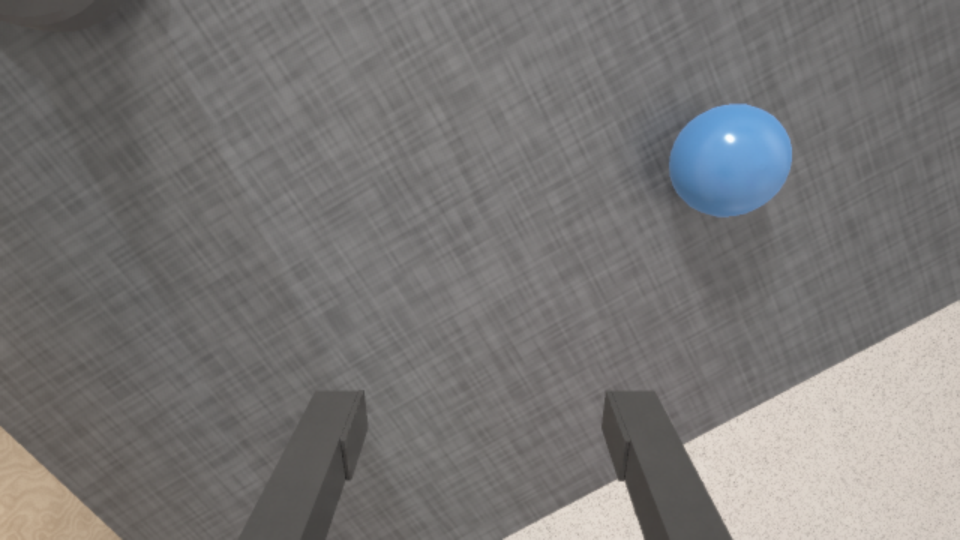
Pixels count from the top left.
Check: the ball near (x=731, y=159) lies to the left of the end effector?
No

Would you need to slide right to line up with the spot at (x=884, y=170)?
Yes

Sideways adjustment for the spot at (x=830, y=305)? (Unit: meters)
Right by 0.224 m

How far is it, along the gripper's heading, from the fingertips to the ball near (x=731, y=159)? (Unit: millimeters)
110 mm

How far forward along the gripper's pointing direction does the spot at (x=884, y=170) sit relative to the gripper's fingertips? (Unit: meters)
0.175 m

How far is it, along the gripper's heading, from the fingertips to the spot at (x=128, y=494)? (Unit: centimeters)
10.9 cm

